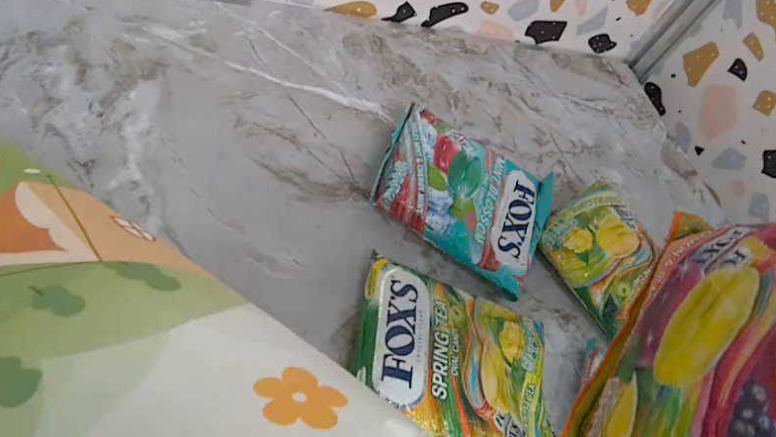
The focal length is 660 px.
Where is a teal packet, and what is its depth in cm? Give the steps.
Location: (453, 188)
Endpoints: (384, 160), (538, 241)
Span in pixels = √((538 - 384)² + (241 - 160)²) = 174 px
True span ≈ 14.6 cm
Distance from the camera = focal length · true span / span in pixels = 660 · 14.6 / 174 = 55.4 cm
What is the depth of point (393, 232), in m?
0.535
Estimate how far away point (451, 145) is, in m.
0.569
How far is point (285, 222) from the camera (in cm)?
50.0
